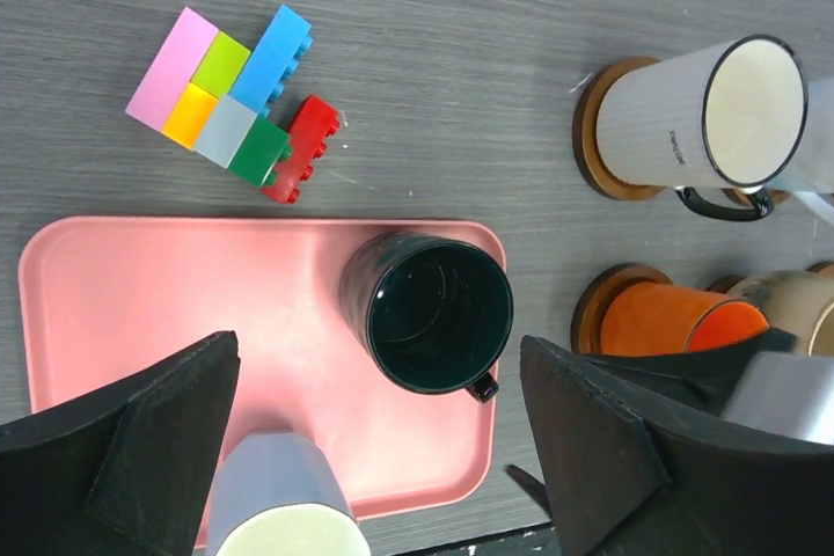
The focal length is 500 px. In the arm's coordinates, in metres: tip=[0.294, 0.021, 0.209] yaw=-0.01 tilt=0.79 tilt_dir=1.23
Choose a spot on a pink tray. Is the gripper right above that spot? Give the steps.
Pink tray: pixel (134, 283)
Going straight down, the gripper lands at: (289, 268)
Offset right in the image ≈ -0.093 m
Offset up in the image ≈ -0.005 m
Image right, in the arm's axes = (cos(yaw), sin(yaw)) = (cos(-0.01), sin(-0.01)) = (1.000, -0.010)
Image up, in the arm's axes = (-sin(yaw), cos(yaw)) = (0.010, 1.000)
Move = offset right × image right + offset up × image up = -0.093 × (1.000, -0.010) + (-0.005) × (0.010, 1.000) = (-0.093, -0.004) m
Target = tip + move = (0.294, 0.021) + (-0.093, -0.004) = (0.201, 0.017) m
Distance to move = √((-0.093)² + (-0.004)²) = 0.093 m
Lined up (within 0.02 m)? 0.093 ≥ 0.02, so no
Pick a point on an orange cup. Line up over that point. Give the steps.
Orange cup: pixel (663, 317)
Going straight down, the gripper lands at: (289, 268)
Offset right in the image ≈ 0.255 m
Offset up in the image ≈ -0.036 m
Image right, in the arm's axes = (cos(yaw), sin(yaw)) = (cos(-0.01), sin(-0.01)) = (1.000, -0.010)
Image up, in the arm's axes = (-sin(yaw), cos(yaw)) = (0.010, 1.000)
Move = offset right × image right + offset up × image up = 0.255 × (1.000, -0.010) + (-0.036) × (0.010, 1.000) = (0.255, -0.039) m
Target = tip + move = (0.294, 0.021) + (0.255, -0.039) = (0.549, -0.018) m
Distance to move = √(0.255² + (-0.039)²) = 0.258 m
Lined up to begin with (within 0.02 m)? 0.258 ≥ 0.02, so no
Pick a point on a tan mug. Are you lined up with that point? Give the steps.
Tan mug: pixel (810, 304)
Going straight down, the gripper lands at: (289, 268)
Offset right in the image ≈ 0.380 m
Offset up in the image ≈ -0.030 m
Image right, in the arm's axes = (cos(yaw), sin(yaw)) = (cos(-0.01), sin(-0.01)) = (1.000, -0.010)
Image up, in the arm's axes = (-sin(yaw), cos(yaw)) = (0.010, 1.000)
Move = offset right × image right + offset up × image up = 0.380 × (1.000, -0.010) + (-0.030) × (0.010, 1.000) = (0.380, -0.034) m
Target = tip + move = (0.294, 0.021) + (0.380, -0.034) = (0.674, -0.013) m
Distance to move = √(0.380² + (-0.034)²) = 0.382 m
Lined up (within 0.02 m)? 0.382 ≥ 0.02, so no
